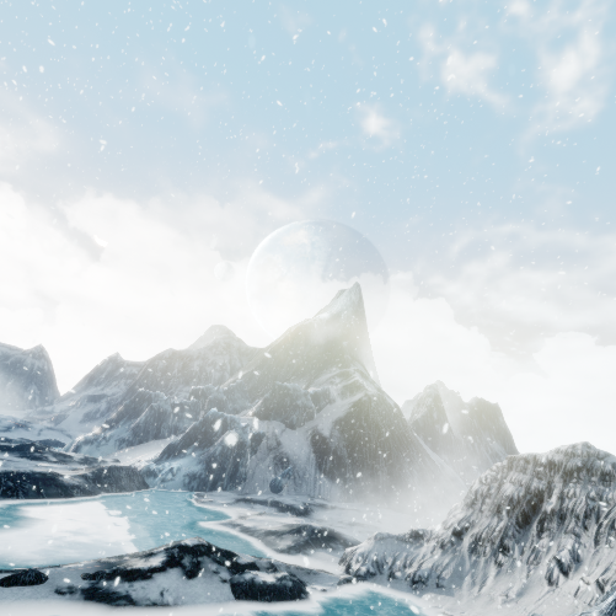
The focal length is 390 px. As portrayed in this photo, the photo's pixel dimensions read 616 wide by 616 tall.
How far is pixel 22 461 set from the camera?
2589 cm

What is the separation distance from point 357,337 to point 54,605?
58028 mm

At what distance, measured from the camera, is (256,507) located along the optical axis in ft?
74.4

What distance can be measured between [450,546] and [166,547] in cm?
897

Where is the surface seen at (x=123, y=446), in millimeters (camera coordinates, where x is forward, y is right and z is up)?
(38283, -17436, -13679)

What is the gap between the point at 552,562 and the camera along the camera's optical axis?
10.2 meters

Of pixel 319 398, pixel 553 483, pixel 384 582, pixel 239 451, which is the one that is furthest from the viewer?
pixel 319 398

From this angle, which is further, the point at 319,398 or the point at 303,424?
the point at 319,398

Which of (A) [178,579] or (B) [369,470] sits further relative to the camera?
(B) [369,470]

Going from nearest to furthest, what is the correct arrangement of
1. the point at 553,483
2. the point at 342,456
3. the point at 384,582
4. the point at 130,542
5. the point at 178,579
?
1. the point at 178,579
2. the point at 384,582
3. the point at 553,483
4. the point at 130,542
5. the point at 342,456

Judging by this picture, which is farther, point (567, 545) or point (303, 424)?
point (303, 424)

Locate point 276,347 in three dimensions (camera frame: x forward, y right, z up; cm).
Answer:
(6056, -466, -667)

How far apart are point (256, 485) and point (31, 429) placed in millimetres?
42746

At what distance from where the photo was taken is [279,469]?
31.7 m

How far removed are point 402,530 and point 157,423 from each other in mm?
29070

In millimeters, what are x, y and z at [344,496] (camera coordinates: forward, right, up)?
(30401, 3025, -15309)

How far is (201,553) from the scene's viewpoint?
1003cm

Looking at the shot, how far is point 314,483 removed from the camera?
3060cm

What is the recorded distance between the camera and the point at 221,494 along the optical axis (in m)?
25.5

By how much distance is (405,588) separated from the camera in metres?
11.3

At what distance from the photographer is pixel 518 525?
39.0ft

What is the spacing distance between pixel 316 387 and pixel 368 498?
17.2 meters

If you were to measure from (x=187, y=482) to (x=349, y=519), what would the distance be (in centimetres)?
1171
